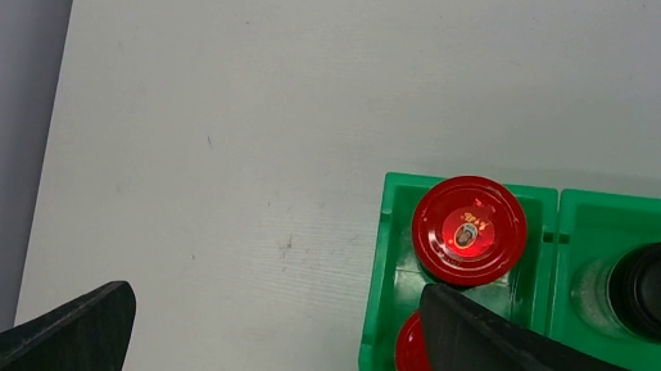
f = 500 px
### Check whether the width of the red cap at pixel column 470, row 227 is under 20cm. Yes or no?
Yes

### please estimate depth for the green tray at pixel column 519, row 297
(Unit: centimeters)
36.2cm

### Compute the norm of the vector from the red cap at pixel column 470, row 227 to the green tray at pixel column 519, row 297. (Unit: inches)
4.0in

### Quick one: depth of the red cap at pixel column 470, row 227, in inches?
11.6in

